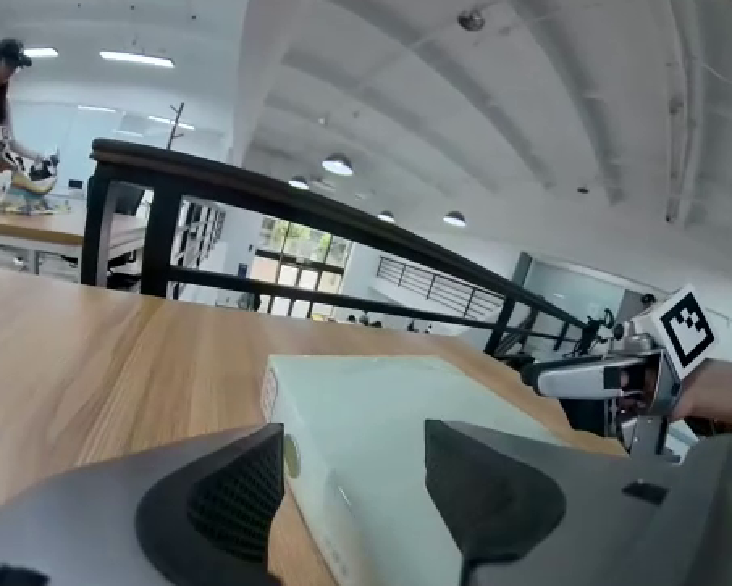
**Find a black railing and give the pixel. Not visible? Then just say can't see it.**
x=328, y=207

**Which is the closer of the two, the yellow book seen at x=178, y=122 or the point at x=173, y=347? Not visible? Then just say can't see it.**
can't see it

